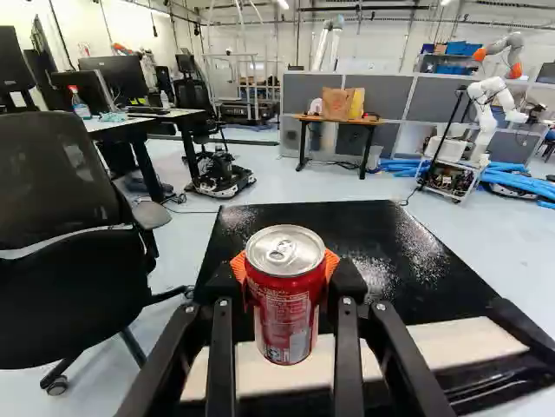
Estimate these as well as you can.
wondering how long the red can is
111 millimetres.
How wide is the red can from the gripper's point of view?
47 millimetres.
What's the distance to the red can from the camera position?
134 millimetres.
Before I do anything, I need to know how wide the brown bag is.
299 millimetres.
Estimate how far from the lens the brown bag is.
2238 millimetres.
